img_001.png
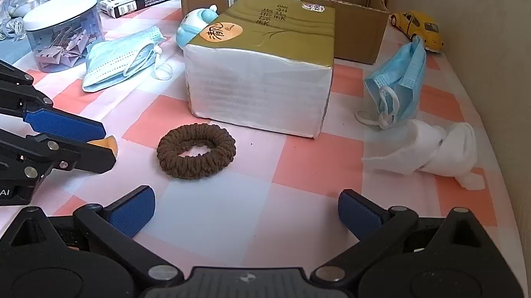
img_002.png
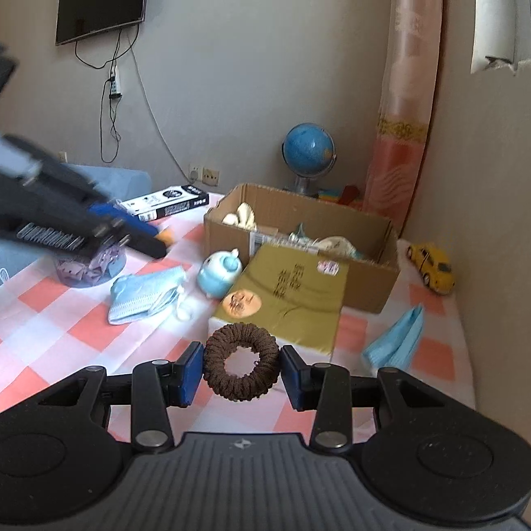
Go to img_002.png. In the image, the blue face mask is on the left.
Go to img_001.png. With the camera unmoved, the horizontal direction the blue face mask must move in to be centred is left.
